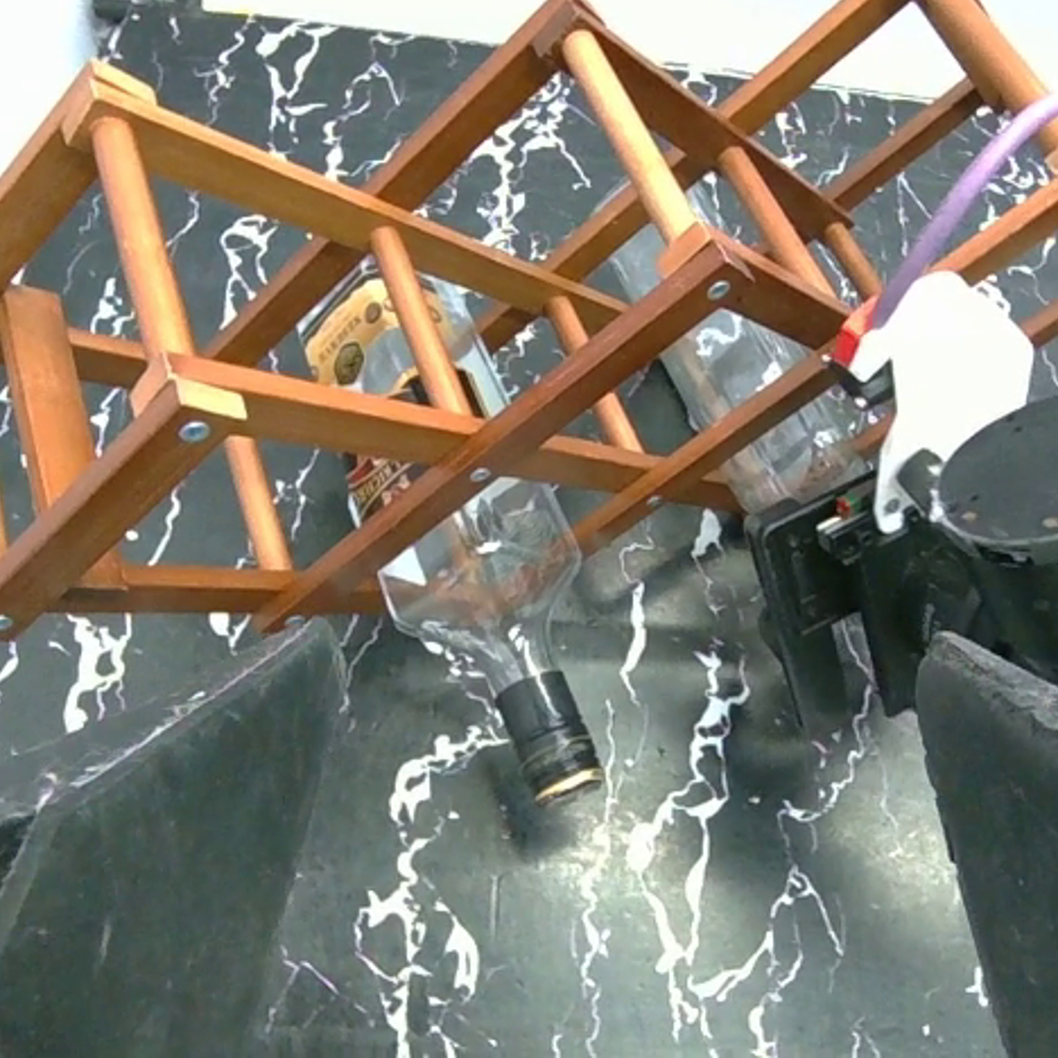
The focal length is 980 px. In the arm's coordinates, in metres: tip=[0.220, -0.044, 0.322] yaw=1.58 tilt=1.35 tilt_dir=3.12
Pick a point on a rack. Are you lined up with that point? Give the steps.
Rack: at (114, 141)
Spot straight below the gripper: (535, 889)
Error right in the picture ≈ -0.144 m
Error up in the picture ≈ 0.183 m
Picture right, in the arm's axes = (cos(yaw), sin(yaw)) = (cos(1.58), sin(1.58)) = (-0.009, 1.000)
Picture up, in the arm's axes = (-sin(yaw), cos(yaw)) = (-1.000, -0.009)
Move = error right × picture right + error up × picture up = -0.144 × (-0.009, 1.000) + 0.183 × (-1.000, -0.009) = (-0.182, -0.146) m
New position = tip + move = (0.220, -0.044) + (-0.182, -0.146) = (0.038, -0.190) m
Length of the move = √((-0.182)² + (-0.146)²) = 0.233 m
Lined up (within 0.02 m)? 0.233 ≥ 0.02, so no
